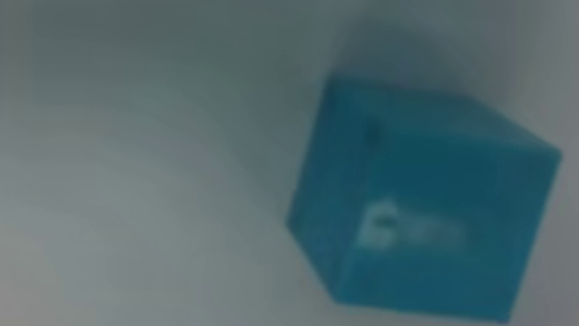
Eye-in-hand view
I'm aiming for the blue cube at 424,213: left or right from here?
right

